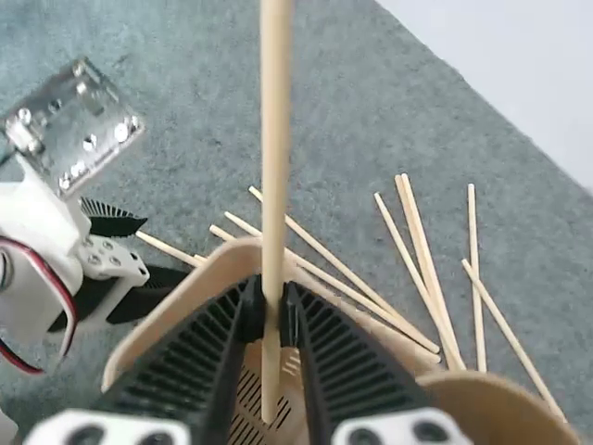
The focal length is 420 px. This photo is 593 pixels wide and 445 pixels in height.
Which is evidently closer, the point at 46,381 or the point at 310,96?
the point at 46,381

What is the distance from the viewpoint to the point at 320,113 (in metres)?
0.43

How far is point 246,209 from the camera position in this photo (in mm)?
354

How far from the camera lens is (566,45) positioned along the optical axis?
1.423 ft

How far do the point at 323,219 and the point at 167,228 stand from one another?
130 millimetres

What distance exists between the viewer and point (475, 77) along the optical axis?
0.51 m

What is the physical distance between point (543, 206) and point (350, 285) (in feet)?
0.72

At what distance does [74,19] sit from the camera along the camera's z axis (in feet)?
1.48

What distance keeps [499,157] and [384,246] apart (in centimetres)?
17.7

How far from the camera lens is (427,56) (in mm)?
504

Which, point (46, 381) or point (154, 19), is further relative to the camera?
point (154, 19)

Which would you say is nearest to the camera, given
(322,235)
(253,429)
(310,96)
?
(253,429)

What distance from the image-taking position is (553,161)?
0.44 meters

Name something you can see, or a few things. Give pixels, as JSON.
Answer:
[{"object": "pale wooden chopstick", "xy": [274, 139]}]

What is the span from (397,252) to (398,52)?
0.27 metres

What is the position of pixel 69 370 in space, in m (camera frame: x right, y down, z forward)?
(-0.158, 0.107, 0.298)

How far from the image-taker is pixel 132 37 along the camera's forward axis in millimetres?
451

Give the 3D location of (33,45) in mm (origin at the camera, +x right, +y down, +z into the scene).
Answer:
(-262, -174, 425)
